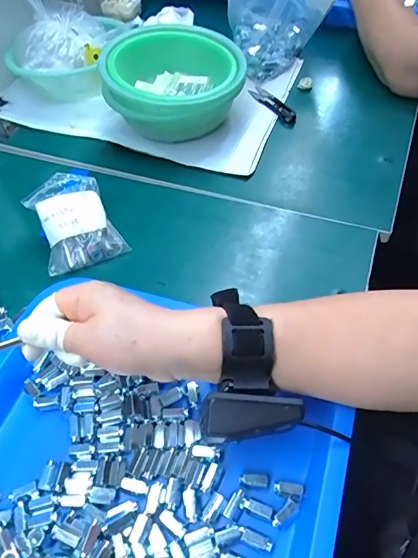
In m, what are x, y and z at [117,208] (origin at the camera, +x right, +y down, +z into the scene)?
(-0.108, -0.084, 0.512)

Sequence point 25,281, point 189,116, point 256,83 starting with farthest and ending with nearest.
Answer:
1. point 256,83
2. point 189,116
3. point 25,281

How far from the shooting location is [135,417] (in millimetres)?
359

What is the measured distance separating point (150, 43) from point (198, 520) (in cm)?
58.3

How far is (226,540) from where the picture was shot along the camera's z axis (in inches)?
12.05

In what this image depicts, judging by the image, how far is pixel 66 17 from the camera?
641 millimetres

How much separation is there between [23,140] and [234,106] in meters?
0.307

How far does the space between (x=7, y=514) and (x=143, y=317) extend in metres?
0.189

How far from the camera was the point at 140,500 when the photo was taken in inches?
12.95

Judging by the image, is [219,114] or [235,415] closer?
[235,415]

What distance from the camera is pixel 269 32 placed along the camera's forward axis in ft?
2.258

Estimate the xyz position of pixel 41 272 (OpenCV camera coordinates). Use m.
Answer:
(-0.180, -0.007, 0.464)

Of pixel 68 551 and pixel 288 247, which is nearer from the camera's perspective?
pixel 68 551

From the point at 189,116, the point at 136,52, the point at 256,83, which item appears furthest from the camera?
the point at 256,83

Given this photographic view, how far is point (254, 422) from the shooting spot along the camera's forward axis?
29.2cm

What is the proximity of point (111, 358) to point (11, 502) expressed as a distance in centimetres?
15.2

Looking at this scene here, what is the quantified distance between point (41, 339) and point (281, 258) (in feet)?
0.851

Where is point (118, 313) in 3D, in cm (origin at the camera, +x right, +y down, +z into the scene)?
(-6.1, 2.3, 29.2)

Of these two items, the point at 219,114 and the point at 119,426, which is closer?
the point at 119,426

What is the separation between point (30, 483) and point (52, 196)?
28.5 centimetres

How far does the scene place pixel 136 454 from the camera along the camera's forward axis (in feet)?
1.123

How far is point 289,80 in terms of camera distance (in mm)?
653

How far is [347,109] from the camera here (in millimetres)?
621
